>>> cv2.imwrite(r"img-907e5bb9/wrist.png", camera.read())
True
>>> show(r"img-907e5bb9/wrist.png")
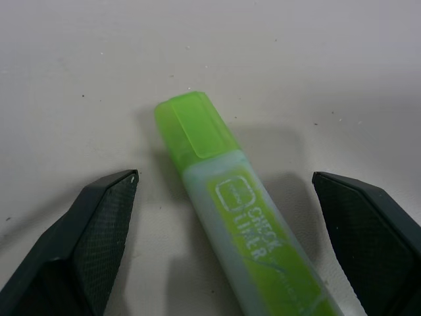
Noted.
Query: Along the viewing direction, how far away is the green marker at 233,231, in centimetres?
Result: 7.7 cm.
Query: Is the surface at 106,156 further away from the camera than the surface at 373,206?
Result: Yes.
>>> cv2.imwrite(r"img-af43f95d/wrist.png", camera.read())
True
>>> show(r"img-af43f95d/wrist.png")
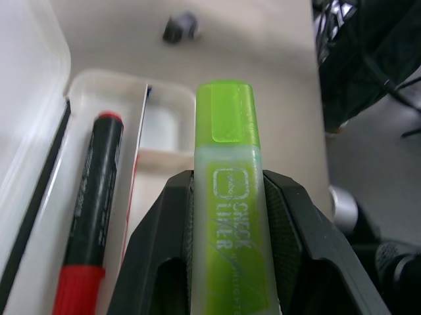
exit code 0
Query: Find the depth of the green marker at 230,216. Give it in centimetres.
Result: 7.9 cm.
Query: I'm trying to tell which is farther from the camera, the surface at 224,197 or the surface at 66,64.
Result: The surface at 66,64.
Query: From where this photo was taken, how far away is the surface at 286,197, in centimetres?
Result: 7.3 cm.
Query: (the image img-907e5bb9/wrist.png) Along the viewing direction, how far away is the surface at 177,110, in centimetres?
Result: 10.0 cm.
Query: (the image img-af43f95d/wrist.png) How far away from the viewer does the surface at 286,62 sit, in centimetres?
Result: 27.8 cm.
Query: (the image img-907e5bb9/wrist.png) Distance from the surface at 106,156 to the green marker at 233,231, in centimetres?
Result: 6.3 cm.
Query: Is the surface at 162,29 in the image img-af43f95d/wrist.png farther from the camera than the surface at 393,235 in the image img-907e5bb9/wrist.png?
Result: Yes.
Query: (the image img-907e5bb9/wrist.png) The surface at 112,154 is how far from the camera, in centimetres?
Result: 10.8 cm.
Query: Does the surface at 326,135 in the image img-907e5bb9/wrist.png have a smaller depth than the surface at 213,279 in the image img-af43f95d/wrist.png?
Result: No.
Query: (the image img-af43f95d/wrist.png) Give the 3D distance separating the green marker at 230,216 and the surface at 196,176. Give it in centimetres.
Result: 1.8 cm.
